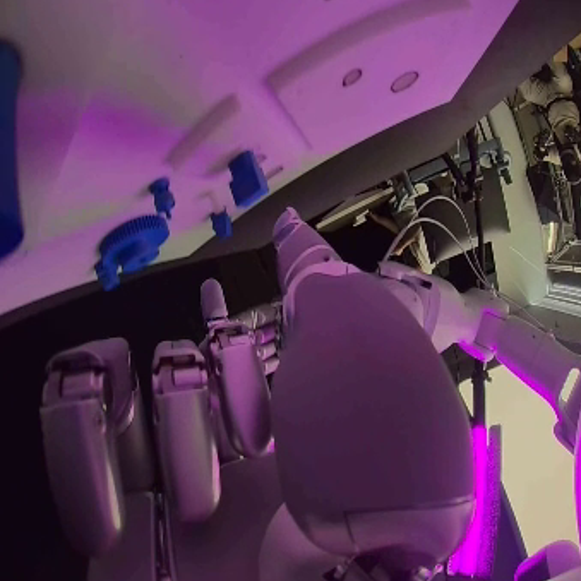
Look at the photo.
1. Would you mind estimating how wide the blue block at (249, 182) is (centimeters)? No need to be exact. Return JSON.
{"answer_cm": 2}
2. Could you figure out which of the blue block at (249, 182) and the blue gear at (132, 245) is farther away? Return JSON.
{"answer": "blue gear"}
